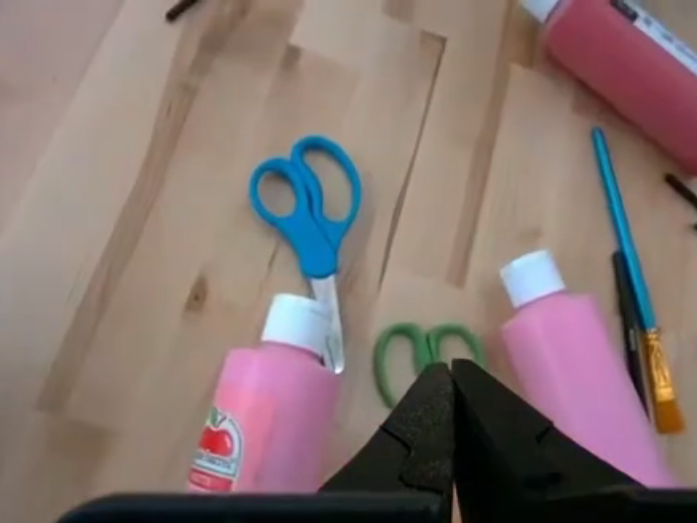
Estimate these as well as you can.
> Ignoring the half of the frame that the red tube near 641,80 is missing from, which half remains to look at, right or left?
Right
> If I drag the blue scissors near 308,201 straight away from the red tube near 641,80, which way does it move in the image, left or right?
Left
